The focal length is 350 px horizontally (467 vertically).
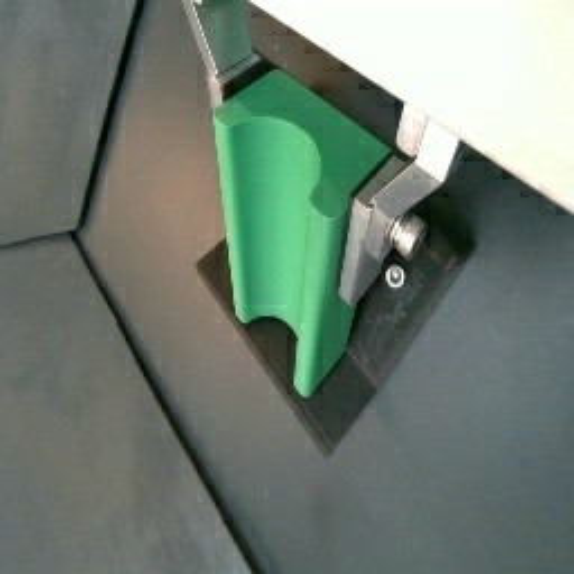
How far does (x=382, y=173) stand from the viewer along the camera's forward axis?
0.117 meters

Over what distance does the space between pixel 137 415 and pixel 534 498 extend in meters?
0.279

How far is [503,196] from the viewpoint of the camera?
0.542 feet

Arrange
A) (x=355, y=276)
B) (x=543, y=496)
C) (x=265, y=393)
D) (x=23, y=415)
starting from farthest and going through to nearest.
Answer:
1. (x=23, y=415)
2. (x=265, y=393)
3. (x=543, y=496)
4. (x=355, y=276)

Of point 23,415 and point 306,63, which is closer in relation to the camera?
point 306,63

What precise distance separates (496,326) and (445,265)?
33 millimetres

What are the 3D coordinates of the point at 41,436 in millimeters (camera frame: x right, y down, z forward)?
(-203, 95, 295)

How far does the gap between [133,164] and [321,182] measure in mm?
249

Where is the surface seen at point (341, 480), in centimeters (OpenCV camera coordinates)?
(3.9, 9.3, 22.3)

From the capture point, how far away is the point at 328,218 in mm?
110

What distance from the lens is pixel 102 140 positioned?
0.334 meters

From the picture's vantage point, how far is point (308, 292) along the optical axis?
0.138 metres

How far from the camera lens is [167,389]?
309 millimetres

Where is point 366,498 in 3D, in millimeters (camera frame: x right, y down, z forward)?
(53, 98, 214)

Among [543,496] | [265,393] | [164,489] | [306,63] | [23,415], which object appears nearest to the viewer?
[543,496]

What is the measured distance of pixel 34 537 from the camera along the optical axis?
26.8 centimetres

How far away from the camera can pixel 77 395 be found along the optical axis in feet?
1.005

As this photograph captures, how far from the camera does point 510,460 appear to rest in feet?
0.562

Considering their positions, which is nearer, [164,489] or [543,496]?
[543,496]

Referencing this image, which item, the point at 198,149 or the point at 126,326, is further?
the point at 126,326

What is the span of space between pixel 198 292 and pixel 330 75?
155 mm

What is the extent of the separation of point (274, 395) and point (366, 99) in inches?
6.10

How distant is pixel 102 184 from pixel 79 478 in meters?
0.201
